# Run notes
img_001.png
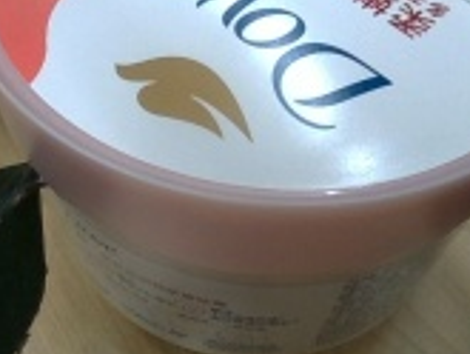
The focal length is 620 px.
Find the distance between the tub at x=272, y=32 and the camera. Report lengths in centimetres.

7.3 centimetres

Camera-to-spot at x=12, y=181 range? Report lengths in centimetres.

7.9 centimetres

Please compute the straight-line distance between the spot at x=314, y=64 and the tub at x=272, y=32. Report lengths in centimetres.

0.7 centimetres

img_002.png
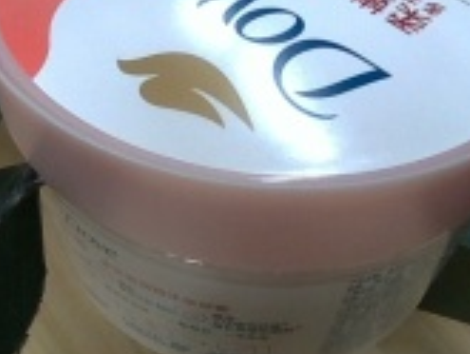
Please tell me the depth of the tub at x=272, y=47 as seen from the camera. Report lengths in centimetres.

7.2 centimetres

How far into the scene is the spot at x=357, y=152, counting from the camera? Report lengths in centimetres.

6.4 centimetres

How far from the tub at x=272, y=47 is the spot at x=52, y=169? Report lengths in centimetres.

3.1 centimetres

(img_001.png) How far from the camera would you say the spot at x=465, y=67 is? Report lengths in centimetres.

7.2 centimetres

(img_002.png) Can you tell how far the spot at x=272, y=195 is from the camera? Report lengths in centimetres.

6.1 centimetres

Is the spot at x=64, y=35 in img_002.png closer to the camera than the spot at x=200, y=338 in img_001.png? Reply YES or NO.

YES

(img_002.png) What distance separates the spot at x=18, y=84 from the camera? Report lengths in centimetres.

6.8 centimetres

